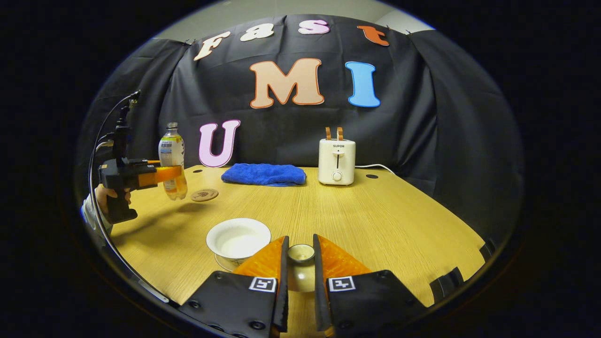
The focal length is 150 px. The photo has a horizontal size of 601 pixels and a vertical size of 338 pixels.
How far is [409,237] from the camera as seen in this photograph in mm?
216

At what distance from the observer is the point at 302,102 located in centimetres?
67.6

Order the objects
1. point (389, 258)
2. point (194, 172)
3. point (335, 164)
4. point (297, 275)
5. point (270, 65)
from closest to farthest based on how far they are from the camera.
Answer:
point (297, 275)
point (389, 258)
point (335, 164)
point (270, 65)
point (194, 172)

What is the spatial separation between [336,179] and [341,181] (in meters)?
0.02

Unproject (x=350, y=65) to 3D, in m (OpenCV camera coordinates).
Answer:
(0.276, -0.666, 0.565)

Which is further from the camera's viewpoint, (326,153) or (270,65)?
(270,65)

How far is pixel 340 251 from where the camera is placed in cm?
11.3

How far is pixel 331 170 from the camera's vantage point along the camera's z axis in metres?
0.52

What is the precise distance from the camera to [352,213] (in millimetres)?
338

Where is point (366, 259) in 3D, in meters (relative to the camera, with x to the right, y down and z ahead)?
(0.107, 0.157, 0.185)

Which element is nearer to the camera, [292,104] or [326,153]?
[326,153]

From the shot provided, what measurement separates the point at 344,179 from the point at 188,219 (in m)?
0.50

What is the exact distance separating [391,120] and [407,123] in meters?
0.11

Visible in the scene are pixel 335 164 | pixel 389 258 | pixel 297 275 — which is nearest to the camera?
pixel 297 275

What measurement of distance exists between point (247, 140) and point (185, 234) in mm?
666

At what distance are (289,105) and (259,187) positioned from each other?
1.610 ft

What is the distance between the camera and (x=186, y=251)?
0.559 feet

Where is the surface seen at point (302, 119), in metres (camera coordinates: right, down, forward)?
(0.012, -0.313, 0.715)

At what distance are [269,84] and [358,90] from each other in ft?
1.50

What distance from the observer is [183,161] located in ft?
0.96

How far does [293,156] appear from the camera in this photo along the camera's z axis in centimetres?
78.7

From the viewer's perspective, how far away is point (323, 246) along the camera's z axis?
0.403 feet

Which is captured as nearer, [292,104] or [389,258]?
[389,258]
